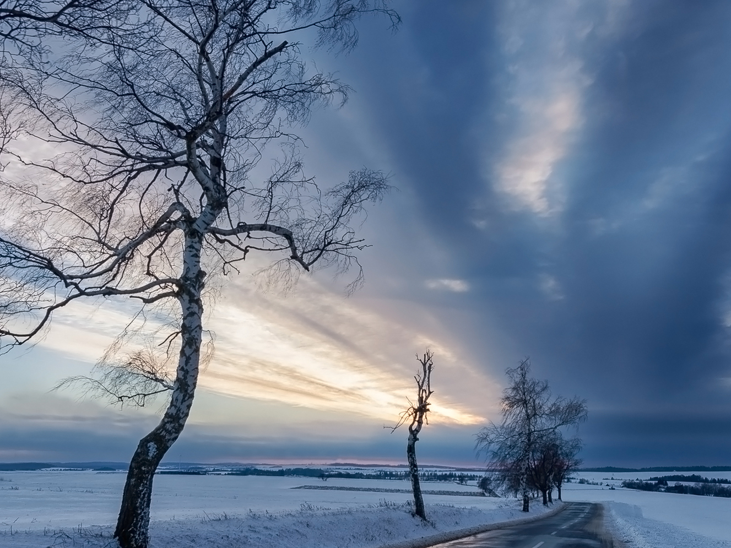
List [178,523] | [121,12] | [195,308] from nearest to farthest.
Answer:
1. [121,12]
2. [195,308]
3. [178,523]

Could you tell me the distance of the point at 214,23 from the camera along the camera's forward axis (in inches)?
568

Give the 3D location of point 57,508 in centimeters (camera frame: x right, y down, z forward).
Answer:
(-2239, 1724, 4613)

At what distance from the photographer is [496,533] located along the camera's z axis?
2614 cm

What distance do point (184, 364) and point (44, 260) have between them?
351 cm

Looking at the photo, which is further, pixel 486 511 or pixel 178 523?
pixel 486 511

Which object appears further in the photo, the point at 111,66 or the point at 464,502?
the point at 464,502

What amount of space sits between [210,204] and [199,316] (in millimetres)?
2747

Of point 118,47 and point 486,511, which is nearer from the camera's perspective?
point 118,47

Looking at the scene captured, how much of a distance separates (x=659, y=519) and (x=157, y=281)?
145 ft

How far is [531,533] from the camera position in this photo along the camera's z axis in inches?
1018

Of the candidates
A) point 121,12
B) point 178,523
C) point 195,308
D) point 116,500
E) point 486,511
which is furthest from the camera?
point 116,500

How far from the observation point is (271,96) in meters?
15.8

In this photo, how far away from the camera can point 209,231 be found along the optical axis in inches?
606

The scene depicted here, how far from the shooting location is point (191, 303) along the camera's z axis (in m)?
14.6

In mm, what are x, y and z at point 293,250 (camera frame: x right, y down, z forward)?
(-1843, -583, 16313)

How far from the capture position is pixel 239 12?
48.1 feet

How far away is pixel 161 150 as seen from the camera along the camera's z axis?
15.1 meters

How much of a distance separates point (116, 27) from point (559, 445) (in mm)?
62682

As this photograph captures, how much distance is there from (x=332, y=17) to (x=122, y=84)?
5078 millimetres

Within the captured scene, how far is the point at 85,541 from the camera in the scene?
12.4 metres

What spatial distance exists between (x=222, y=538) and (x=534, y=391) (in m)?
45.1

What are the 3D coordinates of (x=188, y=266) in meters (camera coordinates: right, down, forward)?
(-4.14, -0.16, 14.90)
